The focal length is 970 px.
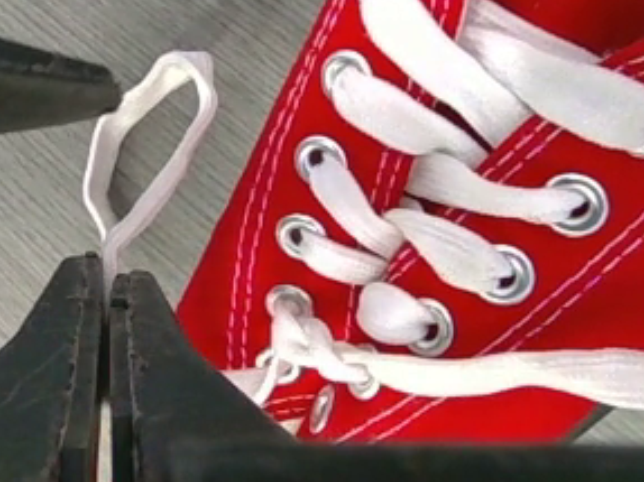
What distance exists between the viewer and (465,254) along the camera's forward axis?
16.4 centimetres

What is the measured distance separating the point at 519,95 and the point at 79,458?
10.2cm

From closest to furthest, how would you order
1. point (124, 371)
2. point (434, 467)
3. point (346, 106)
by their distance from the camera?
point (434, 467), point (124, 371), point (346, 106)

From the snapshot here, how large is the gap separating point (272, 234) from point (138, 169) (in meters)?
0.088

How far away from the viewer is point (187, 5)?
0.777 ft

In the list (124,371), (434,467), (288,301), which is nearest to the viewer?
(434,467)

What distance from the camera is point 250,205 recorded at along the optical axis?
0.601ft

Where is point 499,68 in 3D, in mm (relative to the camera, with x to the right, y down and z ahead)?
(27, -27, 158)

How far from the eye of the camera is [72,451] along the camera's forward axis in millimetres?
76

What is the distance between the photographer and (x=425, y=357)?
169mm

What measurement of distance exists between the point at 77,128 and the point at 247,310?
103 millimetres

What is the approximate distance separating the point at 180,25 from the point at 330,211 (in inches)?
3.49

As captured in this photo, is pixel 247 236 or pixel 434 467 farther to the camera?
pixel 247 236

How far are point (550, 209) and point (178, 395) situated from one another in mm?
85

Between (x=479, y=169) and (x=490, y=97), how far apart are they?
12mm

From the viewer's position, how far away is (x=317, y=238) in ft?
0.590

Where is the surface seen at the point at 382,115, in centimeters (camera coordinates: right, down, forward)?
(0.9, -2.1, 16.5)

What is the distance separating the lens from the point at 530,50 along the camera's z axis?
0.154m

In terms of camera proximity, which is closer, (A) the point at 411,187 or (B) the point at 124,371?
(B) the point at 124,371

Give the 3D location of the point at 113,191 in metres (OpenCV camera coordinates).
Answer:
(-0.059, -0.014, 0.267)

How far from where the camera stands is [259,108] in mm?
235

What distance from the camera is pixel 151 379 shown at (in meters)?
0.094

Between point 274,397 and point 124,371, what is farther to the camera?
point 274,397
